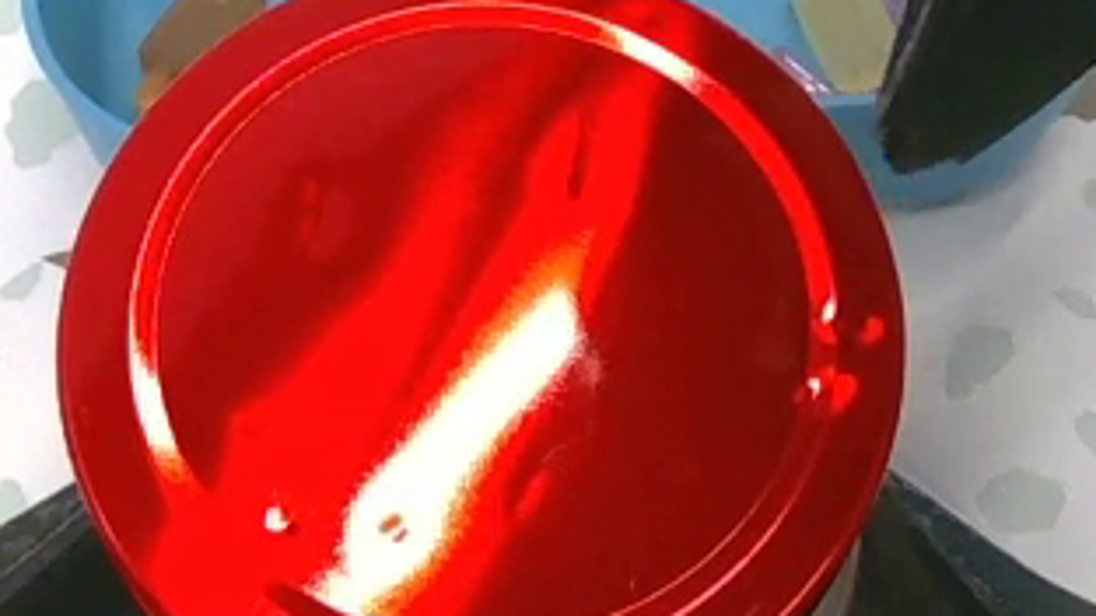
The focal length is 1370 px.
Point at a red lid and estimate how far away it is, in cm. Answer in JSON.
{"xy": [477, 358], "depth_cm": 9.8}
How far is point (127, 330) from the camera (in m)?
0.098
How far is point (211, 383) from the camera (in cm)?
9.7
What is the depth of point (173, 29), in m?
0.258
